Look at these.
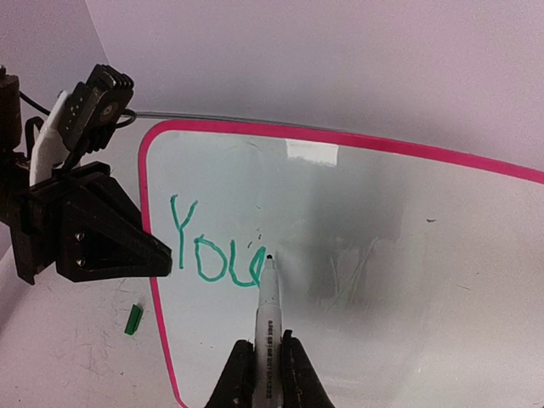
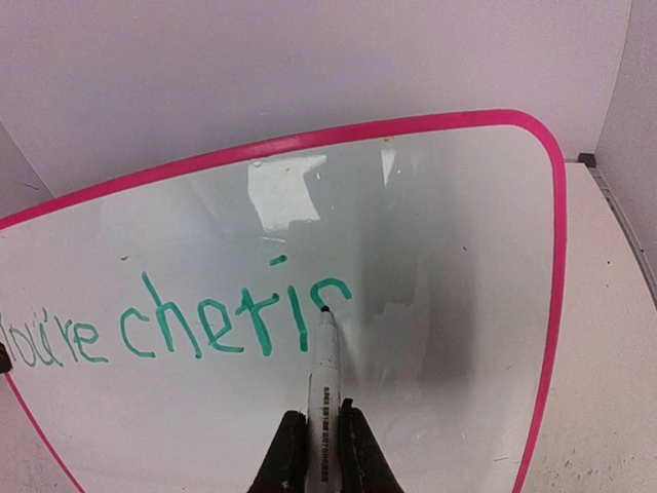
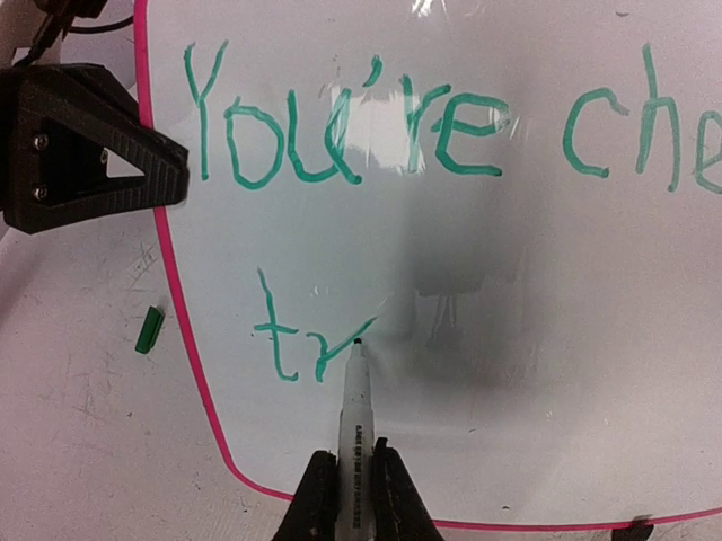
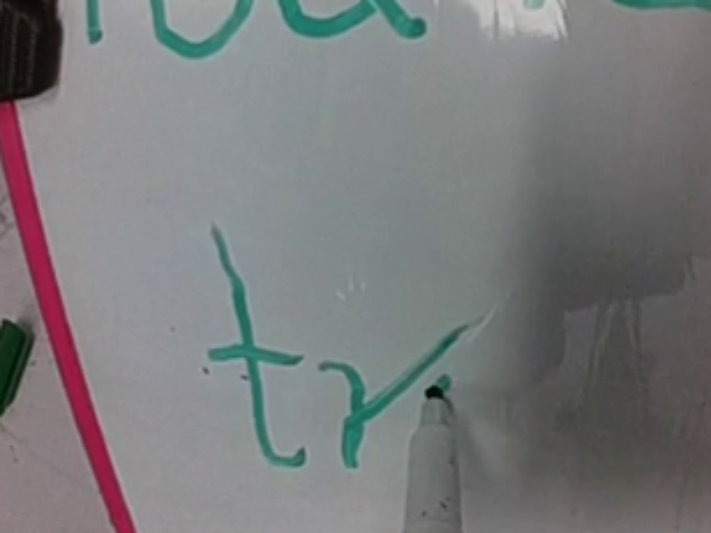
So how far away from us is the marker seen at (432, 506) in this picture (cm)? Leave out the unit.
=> 11.2
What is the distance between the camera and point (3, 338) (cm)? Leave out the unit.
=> 31.9
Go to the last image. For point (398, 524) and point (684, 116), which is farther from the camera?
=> point (398, 524)
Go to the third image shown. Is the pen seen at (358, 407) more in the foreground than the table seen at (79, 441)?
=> yes
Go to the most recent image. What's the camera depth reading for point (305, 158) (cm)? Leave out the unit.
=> 12.6
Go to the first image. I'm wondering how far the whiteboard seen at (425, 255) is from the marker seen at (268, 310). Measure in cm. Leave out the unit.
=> 9.1
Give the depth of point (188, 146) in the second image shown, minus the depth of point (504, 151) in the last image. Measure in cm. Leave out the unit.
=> 46.2
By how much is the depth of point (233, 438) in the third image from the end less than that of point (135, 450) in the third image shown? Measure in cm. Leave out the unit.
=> 8.8
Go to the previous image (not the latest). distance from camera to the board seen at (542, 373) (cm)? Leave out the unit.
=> 13.1
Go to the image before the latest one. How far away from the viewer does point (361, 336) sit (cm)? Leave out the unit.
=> 14.3
